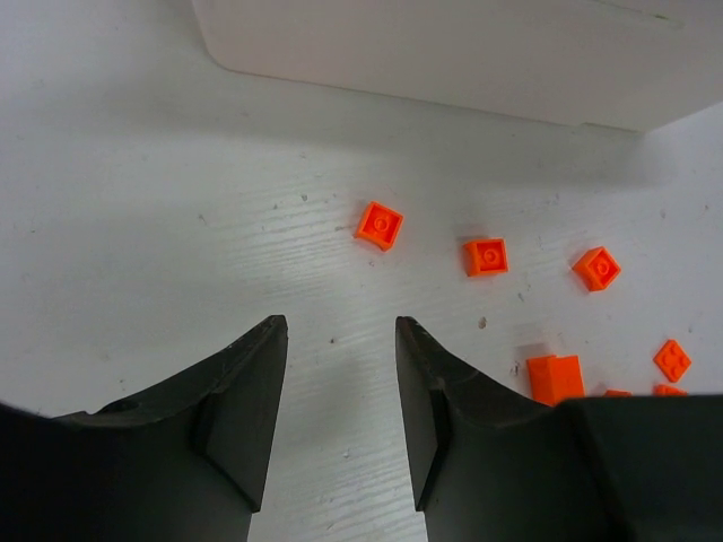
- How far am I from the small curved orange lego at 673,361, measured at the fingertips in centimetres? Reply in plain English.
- About 18.4 cm straight-line.
